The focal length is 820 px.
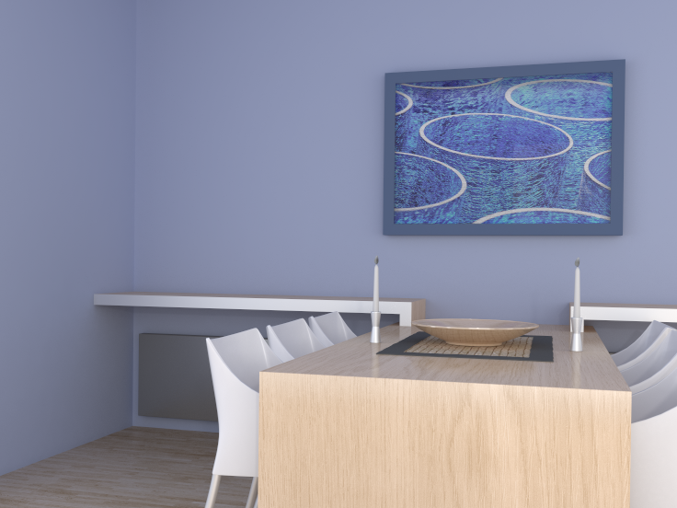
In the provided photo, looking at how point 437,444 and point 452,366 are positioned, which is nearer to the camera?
point 437,444

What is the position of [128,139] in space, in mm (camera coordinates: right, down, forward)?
(-1289, -702, 4968)

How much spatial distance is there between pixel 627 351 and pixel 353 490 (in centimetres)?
199

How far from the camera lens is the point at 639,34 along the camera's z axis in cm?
431

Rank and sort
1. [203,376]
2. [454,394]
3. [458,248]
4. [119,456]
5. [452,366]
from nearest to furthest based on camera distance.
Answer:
1. [454,394]
2. [452,366]
3. [119,456]
4. [458,248]
5. [203,376]

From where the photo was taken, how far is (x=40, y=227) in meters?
4.11

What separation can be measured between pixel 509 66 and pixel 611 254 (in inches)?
44.4

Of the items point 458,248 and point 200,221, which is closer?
point 458,248

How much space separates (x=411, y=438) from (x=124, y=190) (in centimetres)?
322

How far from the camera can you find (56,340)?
425cm

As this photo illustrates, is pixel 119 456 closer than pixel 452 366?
No

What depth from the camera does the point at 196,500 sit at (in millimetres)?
3491

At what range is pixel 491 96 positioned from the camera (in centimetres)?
443

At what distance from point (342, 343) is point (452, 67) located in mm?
2034

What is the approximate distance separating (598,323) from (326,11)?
7.59 feet

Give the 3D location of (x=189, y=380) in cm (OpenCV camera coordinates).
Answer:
(-89, 76, 485)

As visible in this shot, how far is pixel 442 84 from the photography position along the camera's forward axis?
4500mm

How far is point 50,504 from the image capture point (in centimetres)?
338

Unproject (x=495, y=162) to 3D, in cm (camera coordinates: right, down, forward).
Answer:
(84, -49, 442)

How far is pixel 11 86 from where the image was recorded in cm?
389

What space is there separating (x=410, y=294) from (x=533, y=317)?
0.68m

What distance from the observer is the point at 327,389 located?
7.51 ft

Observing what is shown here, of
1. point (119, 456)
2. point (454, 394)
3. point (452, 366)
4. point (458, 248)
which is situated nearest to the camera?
point (454, 394)
